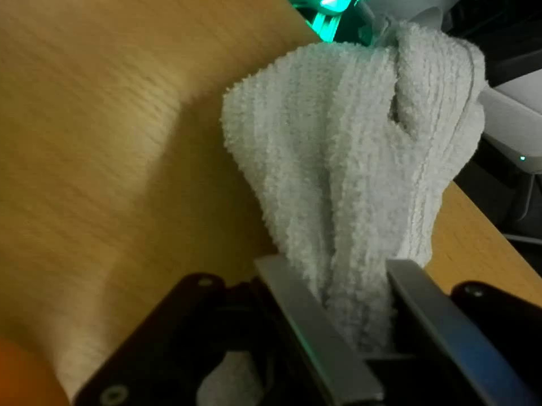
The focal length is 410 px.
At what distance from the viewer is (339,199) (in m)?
0.131

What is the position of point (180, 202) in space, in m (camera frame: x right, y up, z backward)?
(-0.041, 0.000, -0.186)

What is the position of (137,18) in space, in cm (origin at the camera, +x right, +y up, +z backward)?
(-5.5, 7.6, -16.8)

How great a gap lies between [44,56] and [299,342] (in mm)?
139

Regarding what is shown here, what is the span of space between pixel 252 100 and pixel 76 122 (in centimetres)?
7.0

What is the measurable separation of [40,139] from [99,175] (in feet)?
0.081

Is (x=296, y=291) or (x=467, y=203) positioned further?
(x=467, y=203)

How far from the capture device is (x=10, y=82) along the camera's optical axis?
147 mm

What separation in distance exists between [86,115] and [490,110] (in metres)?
0.247

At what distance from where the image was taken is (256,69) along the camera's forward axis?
198 millimetres

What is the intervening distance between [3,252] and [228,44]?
12.8cm

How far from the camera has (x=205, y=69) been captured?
7.30 inches

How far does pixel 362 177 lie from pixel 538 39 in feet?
0.619

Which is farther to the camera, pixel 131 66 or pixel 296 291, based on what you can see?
pixel 131 66

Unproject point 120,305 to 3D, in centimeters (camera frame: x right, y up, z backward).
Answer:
(-6.5, -4.4, -17.6)

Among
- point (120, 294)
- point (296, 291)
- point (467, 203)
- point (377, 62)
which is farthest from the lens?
point (467, 203)

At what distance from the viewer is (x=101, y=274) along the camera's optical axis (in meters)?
0.171

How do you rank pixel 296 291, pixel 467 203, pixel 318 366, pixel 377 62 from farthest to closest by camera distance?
pixel 467 203 > pixel 377 62 > pixel 296 291 > pixel 318 366

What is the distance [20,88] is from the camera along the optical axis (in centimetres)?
14.9

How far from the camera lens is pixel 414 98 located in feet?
0.471

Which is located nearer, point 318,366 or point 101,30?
point 318,366

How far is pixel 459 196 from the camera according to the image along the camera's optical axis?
0.293 meters

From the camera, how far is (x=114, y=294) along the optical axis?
0.174m
